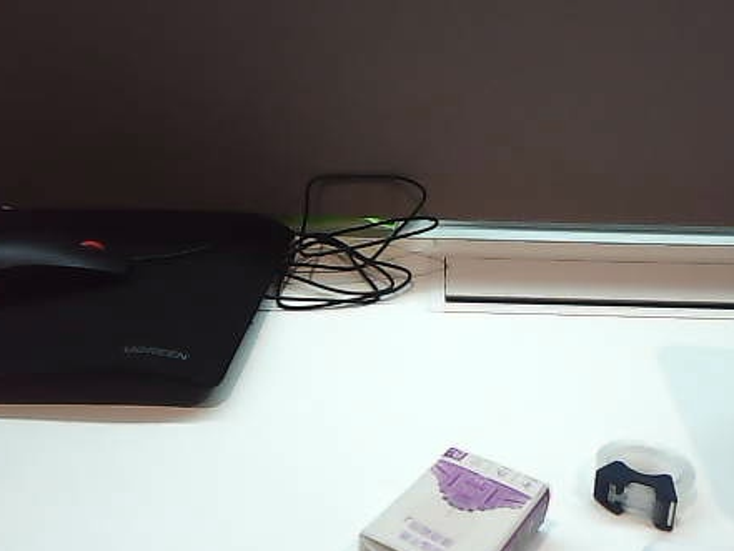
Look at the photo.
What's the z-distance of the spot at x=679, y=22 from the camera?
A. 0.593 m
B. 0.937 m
A
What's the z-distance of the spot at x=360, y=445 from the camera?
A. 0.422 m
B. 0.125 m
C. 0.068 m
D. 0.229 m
A
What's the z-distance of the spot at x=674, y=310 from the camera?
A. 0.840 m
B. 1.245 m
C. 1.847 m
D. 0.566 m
D
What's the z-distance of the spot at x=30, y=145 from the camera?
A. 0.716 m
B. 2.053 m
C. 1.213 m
A
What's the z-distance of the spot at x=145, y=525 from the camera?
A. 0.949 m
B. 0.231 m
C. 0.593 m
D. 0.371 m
D
